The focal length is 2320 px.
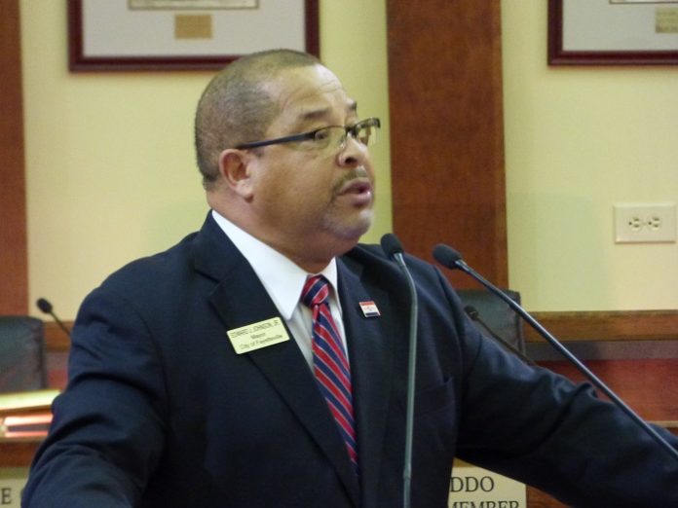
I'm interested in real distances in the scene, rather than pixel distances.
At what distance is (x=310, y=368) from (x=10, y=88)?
15.5ft

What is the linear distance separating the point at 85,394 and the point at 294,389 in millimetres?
408

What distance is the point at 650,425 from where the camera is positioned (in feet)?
12.2

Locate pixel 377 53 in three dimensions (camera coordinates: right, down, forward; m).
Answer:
(0.14, -0.73, 8.41)

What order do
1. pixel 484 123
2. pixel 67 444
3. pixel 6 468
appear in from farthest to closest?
pixel 484 123, pixel 6 468, pixel 67 444

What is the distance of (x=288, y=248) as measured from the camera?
4.00m

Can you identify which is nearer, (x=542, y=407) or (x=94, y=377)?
(x=94, y=377)

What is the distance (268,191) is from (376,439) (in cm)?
51

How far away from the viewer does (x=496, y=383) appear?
416 cm

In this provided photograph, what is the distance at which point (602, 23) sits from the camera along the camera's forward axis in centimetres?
833

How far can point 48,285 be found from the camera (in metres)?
8.41

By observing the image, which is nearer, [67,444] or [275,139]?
[67,444]

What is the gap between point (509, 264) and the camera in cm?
842

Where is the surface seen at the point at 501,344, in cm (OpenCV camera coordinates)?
(46, 25, 653)

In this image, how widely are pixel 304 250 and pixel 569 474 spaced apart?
23.8 inches

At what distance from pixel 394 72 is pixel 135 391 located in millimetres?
4805

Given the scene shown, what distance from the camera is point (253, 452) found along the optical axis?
3.54 metres

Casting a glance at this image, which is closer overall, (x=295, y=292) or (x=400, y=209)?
(x=295, y=292)

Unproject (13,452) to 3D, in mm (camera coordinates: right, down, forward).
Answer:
(-715, 435, 5094)

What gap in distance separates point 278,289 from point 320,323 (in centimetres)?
10

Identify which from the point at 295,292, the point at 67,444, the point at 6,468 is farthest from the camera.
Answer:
the point at 6,468

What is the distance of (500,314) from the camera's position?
686cm

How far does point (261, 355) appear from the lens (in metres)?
3.69
